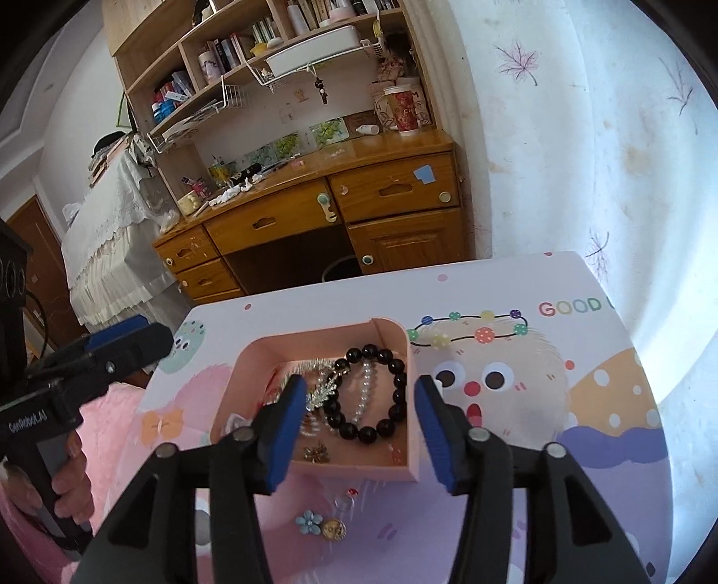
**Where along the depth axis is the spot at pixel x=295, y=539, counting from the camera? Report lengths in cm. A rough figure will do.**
16

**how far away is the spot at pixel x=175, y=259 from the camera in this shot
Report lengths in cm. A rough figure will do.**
94

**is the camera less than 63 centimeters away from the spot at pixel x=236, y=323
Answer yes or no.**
Yes

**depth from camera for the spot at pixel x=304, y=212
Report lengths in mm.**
754

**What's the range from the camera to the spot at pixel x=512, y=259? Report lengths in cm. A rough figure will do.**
31

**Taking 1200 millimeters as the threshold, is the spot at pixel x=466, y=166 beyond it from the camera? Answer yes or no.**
No

